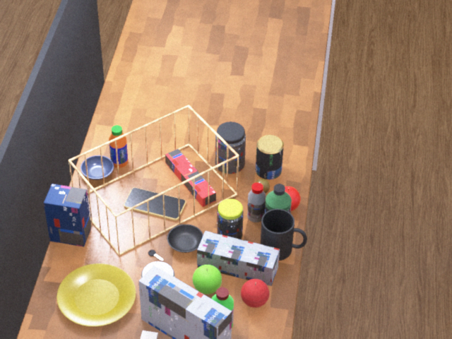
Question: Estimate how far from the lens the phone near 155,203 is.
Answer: 2.80 m

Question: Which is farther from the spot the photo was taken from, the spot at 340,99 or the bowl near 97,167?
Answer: the spot at 340,99

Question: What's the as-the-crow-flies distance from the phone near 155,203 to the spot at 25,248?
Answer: 0.53 m

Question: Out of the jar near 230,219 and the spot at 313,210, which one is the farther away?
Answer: the spot at 313,210

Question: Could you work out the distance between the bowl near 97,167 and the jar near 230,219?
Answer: 0.47 m

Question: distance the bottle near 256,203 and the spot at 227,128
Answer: 0.24 m

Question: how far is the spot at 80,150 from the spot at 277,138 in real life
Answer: 1.06 m

